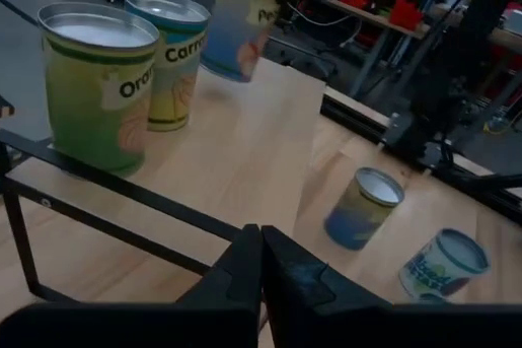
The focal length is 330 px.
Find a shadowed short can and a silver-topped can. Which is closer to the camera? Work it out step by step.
Shadowed short can: pixel (100, 41), depth ≈ 18.7 cm
Silver-topped can: pixel (372, 196), depth ≈ 40.6 cm
Compare the depths: 18.7 < 40.6
Closer to the camera: shadowed short can
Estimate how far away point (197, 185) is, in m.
0.26
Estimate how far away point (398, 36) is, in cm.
314.2
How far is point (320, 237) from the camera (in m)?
0.47
